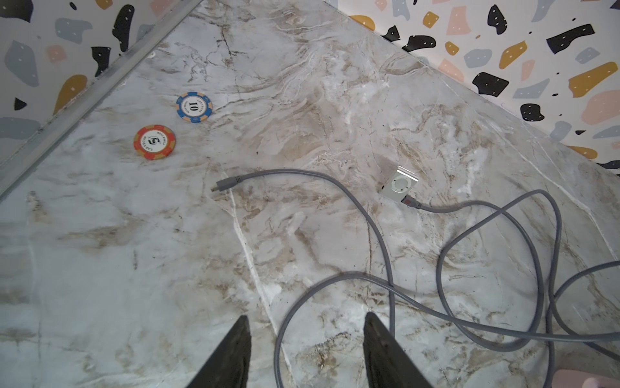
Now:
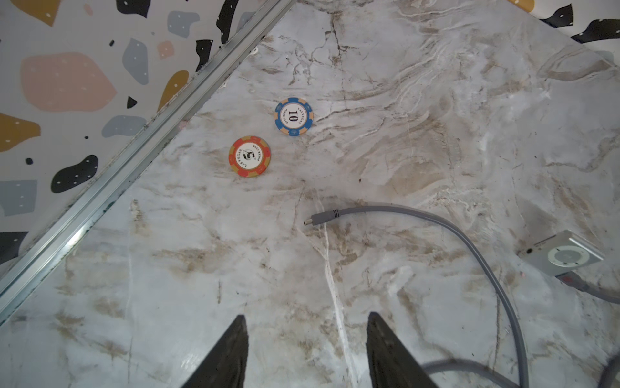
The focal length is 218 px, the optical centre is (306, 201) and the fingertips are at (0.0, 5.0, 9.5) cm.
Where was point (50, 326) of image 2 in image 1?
out of view
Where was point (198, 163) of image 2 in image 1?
[102, 151]
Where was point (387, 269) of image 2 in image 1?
[285, 216]
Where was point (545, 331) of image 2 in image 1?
[401, 240]
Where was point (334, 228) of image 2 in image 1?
[239, 191]
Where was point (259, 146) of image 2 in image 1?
[163, 133]
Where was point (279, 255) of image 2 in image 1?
[191, 220]
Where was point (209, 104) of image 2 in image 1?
[109, 100]
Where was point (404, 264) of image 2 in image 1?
[298, 210]
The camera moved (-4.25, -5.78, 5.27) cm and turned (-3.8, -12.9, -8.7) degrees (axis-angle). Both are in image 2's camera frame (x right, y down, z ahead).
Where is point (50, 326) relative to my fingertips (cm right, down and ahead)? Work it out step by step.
Same point in image 1: out of view, so can't triangulate
Estimated depth ≈ 17.7 cm
Right of the camera ≈ -20.9 cm
Down from the camera ≈ 9.5 cm
Offset = (right, down, depth) - fingertips = (-20.9, 9.5, 17.7) - (0.0, 5.0, 9.5) = (-20.9, 4.5, 8.2) cm
Is that point where the fingertips would close? no
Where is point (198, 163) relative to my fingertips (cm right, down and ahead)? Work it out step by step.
Same point in image 1: (102, 151)
Lens distortion: small
Corrected for the turn = (102, 151) rotated by (3.8, 12.9, 8.7) degrees = (185, 122)
Disparity in y = 122 - 163 = -41 px
Pixels from centre = 122 - 201 = -79 px
Depth = (focal length * move down - pixels from centre * move ahead) / disparity = (218 * (-5.78) - (-79) * 5.27) / (-41) = (-1260.04 - (-416.33)) / (-41) = -843.71 / (-41) = 20.6 cm
Right of the camera ≈ -10.2 cm
Down from the camera ≈ -3.4 cm
Offset = (right, down, depth) - fingertips = (-10.2, -3.4, 20.6) - (0.0, 5.0, 9.5) = (-10.2, -8.4, 11.1) cm
Is that point where the fingertips would close? no
